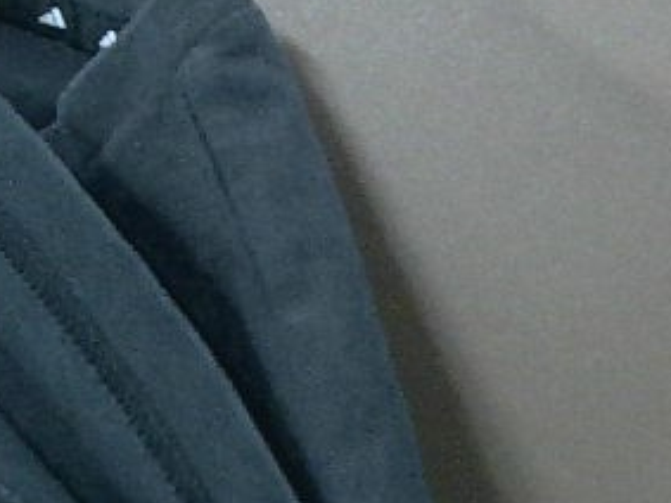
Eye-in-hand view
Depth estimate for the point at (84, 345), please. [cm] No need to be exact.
In this image, the depth of the point at (84, 345) is roughly 21 cm.
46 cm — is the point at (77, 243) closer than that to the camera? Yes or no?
Yes
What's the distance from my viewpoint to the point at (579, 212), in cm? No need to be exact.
The depth of the point at (579, 212) is 22 cm.
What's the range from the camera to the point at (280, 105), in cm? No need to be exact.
Seen from the camera, the point at (280, 105) lies at a depth of 22 cm.
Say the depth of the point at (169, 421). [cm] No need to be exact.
Measured from the camera, the point at (169, 421) is 20 cm away.
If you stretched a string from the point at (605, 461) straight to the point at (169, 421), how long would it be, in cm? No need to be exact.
The point at (605, 461) and the point at (169, 421) are 9 cm apart.
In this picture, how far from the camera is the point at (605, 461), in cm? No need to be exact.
From where the picture was taken, the point at (605, 461) is about 22 cm away.
